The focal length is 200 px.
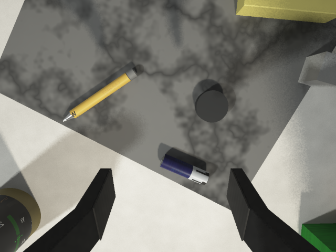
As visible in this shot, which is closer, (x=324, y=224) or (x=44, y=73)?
(x=44, y=73)

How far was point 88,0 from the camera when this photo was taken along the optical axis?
0.189 meters

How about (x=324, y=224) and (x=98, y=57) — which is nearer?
(x=98, y=57)

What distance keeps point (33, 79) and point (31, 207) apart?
0.131 m

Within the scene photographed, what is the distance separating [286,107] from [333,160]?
80 millimetres

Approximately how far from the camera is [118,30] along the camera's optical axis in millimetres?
193

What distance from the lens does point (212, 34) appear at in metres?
0.196

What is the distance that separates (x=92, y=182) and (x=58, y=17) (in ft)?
0.575

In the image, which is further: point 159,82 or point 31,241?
point 31,241

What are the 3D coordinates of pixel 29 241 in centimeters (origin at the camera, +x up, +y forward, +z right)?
(-12.8, 22.3, -15.4)

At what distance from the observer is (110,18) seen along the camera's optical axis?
7.55 inches

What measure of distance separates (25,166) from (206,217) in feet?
0.664

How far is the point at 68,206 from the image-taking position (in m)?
0.218

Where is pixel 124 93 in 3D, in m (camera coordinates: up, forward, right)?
(0.033, 0.202, -0.044)

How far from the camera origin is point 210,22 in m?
0.194

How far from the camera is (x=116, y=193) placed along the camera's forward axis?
0.711 feet

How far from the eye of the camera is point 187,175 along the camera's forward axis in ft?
0.658
